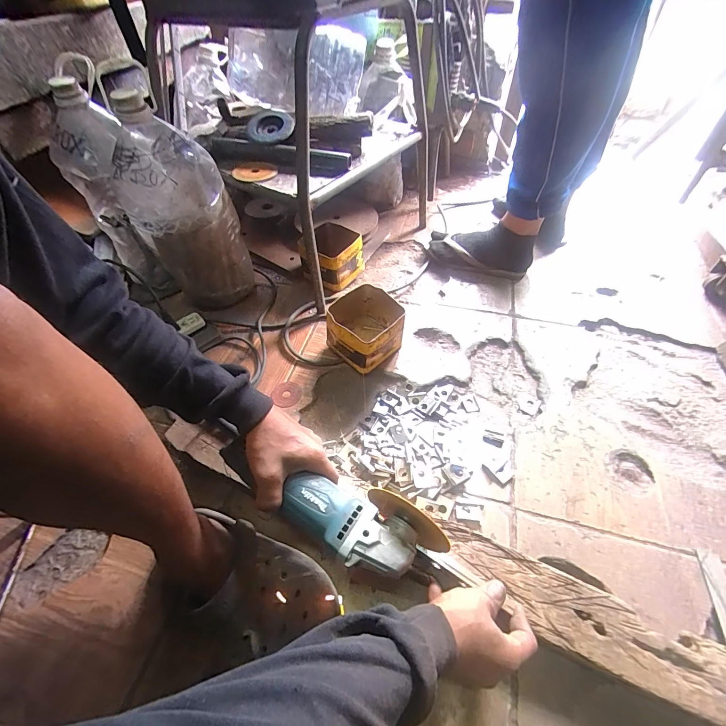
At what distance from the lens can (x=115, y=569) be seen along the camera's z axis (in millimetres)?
457

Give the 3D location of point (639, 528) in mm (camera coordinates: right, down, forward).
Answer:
(376, 226, 468)

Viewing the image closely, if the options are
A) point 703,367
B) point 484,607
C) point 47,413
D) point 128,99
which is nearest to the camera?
point 47,413

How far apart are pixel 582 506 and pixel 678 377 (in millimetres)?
355

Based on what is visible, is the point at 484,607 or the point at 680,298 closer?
the point at 484,607

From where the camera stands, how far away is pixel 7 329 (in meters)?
0.145

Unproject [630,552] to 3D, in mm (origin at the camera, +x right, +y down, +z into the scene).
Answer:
(350, 249, 451)

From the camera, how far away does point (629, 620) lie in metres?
0.374

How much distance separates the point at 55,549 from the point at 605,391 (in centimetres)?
90.3

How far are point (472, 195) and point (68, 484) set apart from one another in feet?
3.759

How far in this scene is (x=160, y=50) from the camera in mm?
678

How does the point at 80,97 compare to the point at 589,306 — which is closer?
the point at 80,97

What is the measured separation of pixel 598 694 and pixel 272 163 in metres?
0.896

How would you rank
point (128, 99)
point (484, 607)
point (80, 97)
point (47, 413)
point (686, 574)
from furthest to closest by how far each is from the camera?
point (80, 97) > point (128, 99) > point (686, 574) > point (484, 607) > point (47, 413)

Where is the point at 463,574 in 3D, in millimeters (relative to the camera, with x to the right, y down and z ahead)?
(111, 234, 382)

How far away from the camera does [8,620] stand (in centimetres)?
43.0

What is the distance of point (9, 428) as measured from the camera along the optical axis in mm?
152

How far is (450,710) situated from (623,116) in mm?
2105

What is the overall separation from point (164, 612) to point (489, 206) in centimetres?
113.6

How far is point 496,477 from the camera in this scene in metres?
0.511

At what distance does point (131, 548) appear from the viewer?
0.473 m

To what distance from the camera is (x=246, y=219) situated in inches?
36.24
